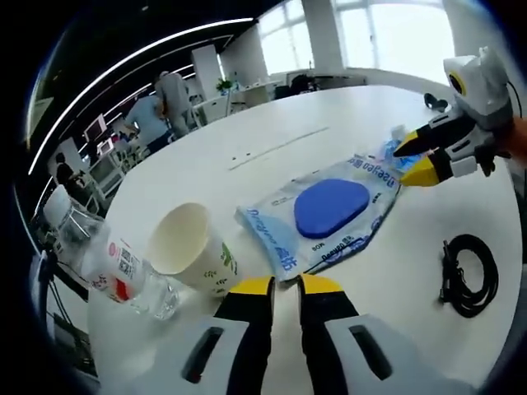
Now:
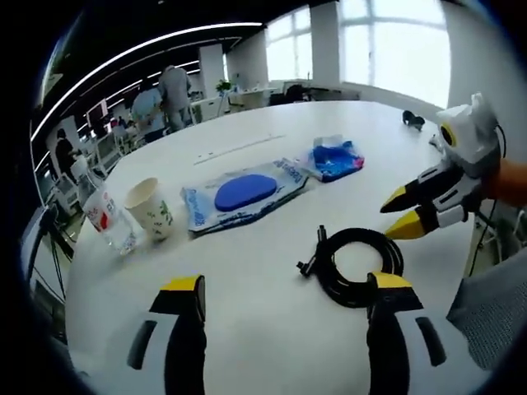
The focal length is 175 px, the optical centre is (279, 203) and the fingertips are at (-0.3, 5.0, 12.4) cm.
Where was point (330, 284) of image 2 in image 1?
[461, 302]
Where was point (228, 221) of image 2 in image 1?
[334, 255]
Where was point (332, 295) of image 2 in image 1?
[466, 312]
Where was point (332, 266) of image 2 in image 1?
[462, 283]
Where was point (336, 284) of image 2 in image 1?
[463, 299]
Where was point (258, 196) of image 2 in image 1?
[356, 210]
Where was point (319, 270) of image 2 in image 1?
[452, 291]
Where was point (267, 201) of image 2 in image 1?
[370, 216]
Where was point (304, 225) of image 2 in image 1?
[423, 240]
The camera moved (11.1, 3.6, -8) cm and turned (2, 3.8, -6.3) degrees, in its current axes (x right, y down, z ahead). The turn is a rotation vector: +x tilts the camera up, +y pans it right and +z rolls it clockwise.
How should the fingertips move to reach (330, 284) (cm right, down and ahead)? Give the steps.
In image 1: (461, 302)
Lens distortion: too large to triangulate
Estimated depth ≈ 16.2 cm
Right of the camera ≈ 5.2 cm
Down from the camera ≈ 8.5 cm
Offset = (right, down, depth) - fingertips = (5.2, 8.5, 16.2) - (-0.3, 5.0, 12.4) = (5.5, 3.5, 3.8) cm
Between the fingers? no
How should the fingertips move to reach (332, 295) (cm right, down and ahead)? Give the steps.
In image 1: (466, 312)
Lens distortion: too large to triangulate
Estimated depth ≈ 15.5 cm
Right of the camera ≈ 5.3 cm
Down from the camera ≈ 9.4 cm
Offset = (right, down, depth) - fingertips = (5.3, 9.4, 15.5) - (-0.3, 5.0, 12.4) = (5.6, 4.4, 3.1) cm
Between the fingers? no
